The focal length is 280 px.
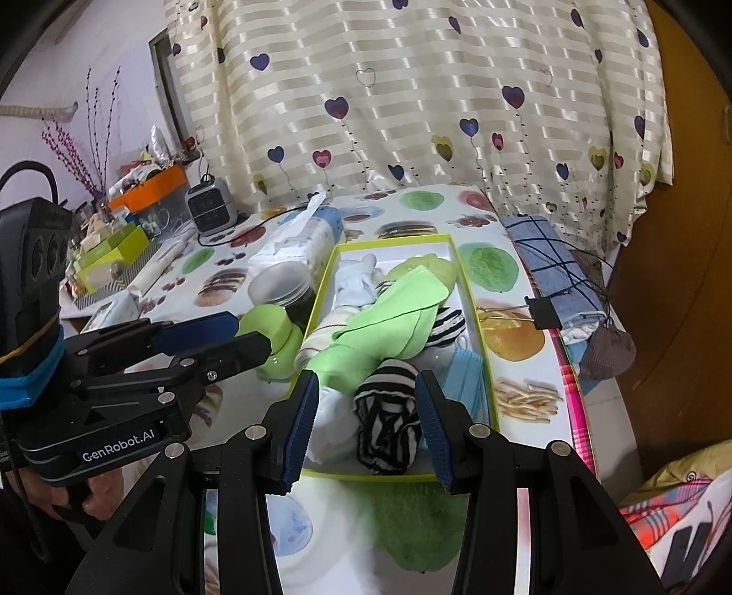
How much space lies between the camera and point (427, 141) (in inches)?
24.15

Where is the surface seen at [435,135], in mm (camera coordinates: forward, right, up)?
(598, 180, 431)

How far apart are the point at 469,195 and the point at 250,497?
0.56m

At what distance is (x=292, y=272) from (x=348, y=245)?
102 mm

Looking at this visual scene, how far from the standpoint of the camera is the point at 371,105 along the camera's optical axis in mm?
550

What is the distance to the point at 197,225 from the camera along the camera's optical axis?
594mm

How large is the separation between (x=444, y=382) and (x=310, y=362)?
0.302 ft

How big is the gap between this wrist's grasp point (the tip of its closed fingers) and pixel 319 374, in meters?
0.04

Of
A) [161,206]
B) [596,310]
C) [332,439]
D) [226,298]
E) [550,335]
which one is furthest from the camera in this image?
[161,206]

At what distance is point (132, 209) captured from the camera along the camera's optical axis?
63.4 cm

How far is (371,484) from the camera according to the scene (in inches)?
6.81

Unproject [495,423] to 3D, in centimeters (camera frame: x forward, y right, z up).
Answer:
(16.0, 8.7, -7.7)

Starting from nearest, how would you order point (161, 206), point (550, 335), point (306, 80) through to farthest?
1. point (550, 335)
2. point (306, 80)
3. point (161, 206)

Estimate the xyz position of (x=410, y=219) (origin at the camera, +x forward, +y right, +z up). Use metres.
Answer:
(0.461, 0.078, 0.150)

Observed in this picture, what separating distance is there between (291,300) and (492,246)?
0.28 meters

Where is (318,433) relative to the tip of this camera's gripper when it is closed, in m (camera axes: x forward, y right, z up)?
(0.038, -0.030, -0.045)

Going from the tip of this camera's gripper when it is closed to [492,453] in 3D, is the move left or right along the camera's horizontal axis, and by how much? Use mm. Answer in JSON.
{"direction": "right", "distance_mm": 35}

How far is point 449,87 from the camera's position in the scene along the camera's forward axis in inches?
19.00

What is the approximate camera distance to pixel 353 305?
0.833 ft

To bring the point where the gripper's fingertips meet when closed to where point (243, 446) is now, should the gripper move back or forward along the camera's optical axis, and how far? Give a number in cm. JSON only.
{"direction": "back", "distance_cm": 6.0}

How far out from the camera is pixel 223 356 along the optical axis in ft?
0.40

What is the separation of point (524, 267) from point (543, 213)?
1.729 feet

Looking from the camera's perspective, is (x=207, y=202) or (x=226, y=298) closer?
(x=226, y=298)

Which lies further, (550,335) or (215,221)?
(215,221)

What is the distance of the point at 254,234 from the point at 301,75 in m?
0.43

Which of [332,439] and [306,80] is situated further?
[306,80]

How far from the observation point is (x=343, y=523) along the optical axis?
0.15 metres
